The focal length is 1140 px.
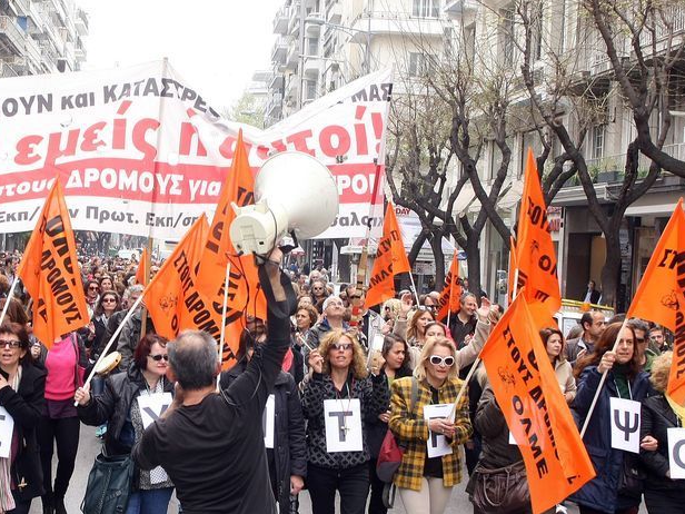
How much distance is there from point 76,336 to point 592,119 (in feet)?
72.9

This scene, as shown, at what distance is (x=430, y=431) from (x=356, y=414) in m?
0.49

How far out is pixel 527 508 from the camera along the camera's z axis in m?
6.75

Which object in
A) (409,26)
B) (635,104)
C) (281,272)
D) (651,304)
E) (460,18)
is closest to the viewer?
(281,272)

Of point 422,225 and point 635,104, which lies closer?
point 635,104

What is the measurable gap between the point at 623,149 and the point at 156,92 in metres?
23.2

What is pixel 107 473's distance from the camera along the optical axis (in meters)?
6.26

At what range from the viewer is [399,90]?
43.5 m

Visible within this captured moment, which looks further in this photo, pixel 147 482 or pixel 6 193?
pixel 6 193

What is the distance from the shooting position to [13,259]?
82.4ft

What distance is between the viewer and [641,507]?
11267 mm

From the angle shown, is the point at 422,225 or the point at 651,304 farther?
the point at 422,225

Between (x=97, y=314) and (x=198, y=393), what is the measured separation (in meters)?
9.15

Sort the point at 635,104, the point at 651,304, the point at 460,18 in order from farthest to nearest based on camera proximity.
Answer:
the point at 460,18 > the point at 635,104 > the point at 651,304

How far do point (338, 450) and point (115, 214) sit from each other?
276 cm

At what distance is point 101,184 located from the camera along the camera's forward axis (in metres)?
8.36

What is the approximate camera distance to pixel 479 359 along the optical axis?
6.88m

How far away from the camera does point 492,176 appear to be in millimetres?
41024

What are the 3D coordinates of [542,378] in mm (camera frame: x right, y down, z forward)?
(1055, 650, 6170)

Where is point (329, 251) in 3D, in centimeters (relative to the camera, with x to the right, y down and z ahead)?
(-68, -25, 5790)

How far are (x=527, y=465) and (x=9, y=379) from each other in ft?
9.77

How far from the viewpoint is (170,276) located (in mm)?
8475

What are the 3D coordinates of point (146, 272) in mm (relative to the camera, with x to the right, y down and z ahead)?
(-1667, 127, 9545)
